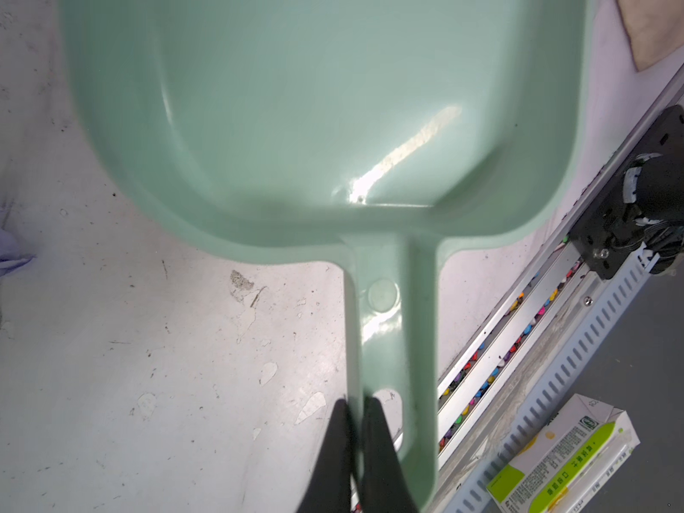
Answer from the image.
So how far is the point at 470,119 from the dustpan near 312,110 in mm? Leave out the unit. 56
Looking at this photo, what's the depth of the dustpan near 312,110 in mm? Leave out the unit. 90
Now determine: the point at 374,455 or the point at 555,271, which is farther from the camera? point at 555,271
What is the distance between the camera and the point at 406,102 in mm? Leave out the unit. 94
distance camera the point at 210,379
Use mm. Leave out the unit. 225
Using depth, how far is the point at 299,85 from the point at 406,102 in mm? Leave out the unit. 35
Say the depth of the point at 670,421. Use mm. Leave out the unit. 335
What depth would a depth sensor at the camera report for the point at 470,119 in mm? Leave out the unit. 100
